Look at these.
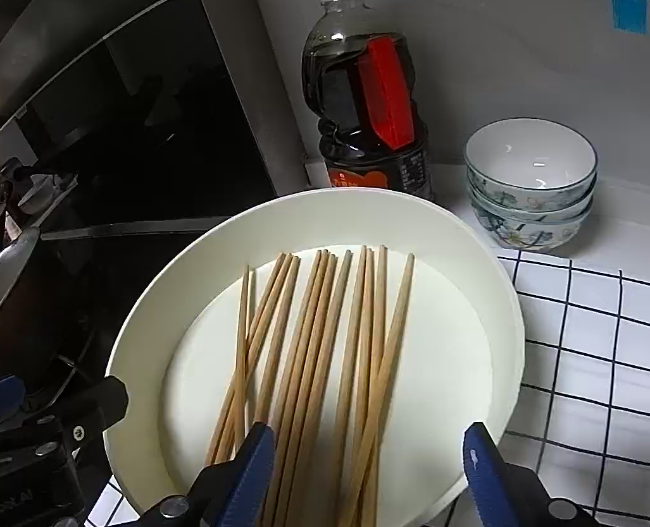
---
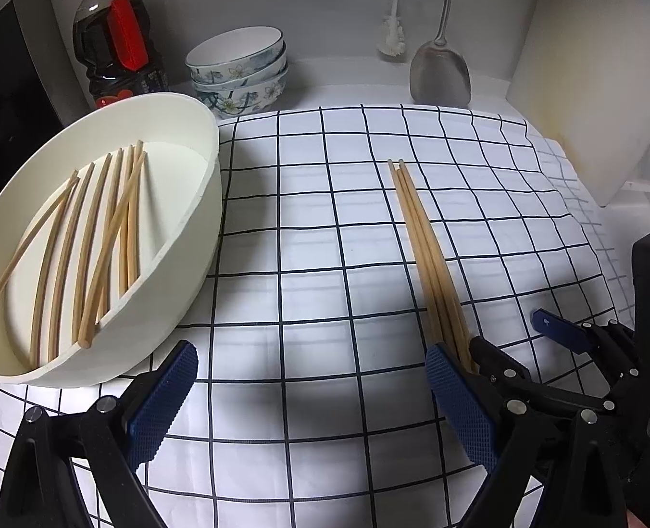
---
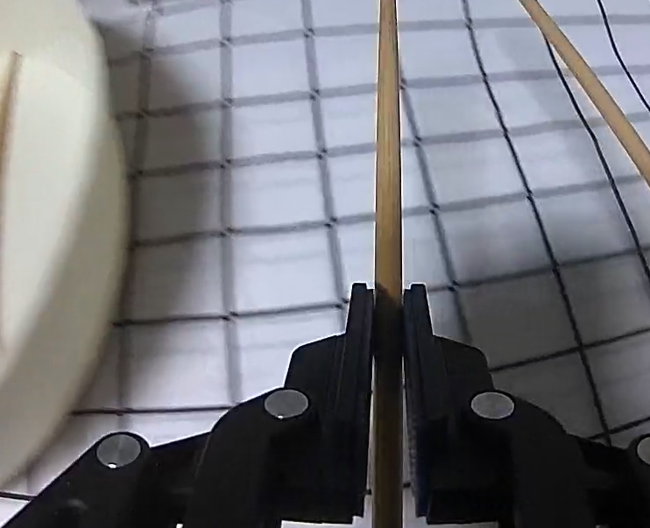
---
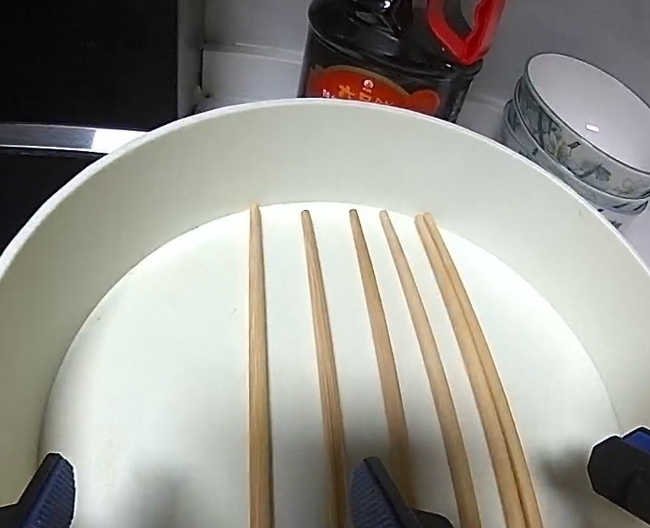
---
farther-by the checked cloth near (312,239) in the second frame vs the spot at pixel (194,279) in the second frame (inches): 2.3
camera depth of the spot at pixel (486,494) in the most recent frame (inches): 7.4
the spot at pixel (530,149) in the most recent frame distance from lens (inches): 11.7
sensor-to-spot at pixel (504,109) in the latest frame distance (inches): 12.8
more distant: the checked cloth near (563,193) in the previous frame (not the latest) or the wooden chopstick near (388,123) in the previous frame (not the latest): checked cloth
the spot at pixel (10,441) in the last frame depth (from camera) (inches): 5.4
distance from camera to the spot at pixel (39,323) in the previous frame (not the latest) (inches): 5.7
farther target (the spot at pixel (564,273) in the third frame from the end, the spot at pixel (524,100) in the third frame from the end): spot at pixel (524,100) in the third frame from the end
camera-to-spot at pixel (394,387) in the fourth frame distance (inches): 8.1
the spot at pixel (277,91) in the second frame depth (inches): 11.5
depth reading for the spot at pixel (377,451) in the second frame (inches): 5.9
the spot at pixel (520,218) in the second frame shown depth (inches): 9.7
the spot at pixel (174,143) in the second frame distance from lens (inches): 10.1
